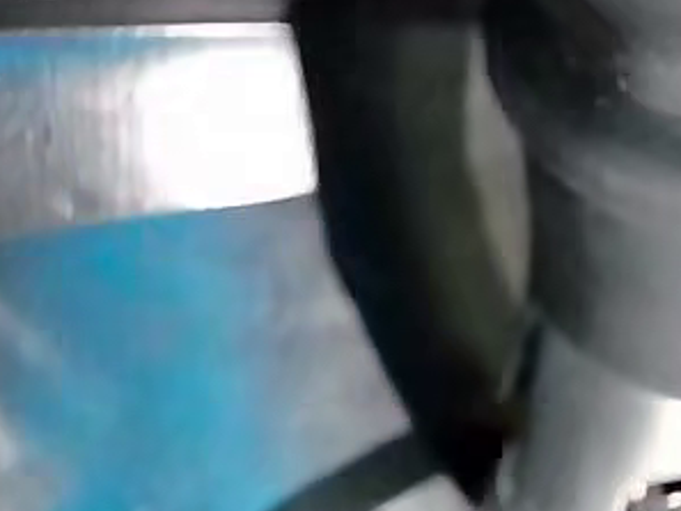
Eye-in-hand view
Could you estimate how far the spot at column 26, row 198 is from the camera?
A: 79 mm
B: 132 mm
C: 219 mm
B
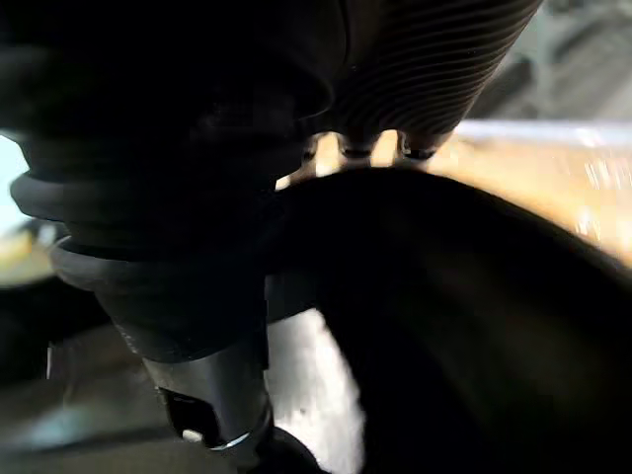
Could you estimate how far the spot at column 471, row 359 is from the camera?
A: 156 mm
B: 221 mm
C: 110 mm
C
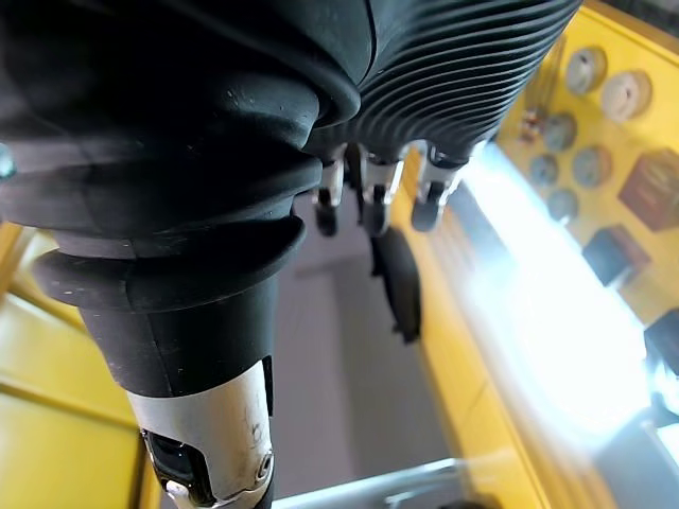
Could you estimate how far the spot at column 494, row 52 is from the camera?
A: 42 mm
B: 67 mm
B
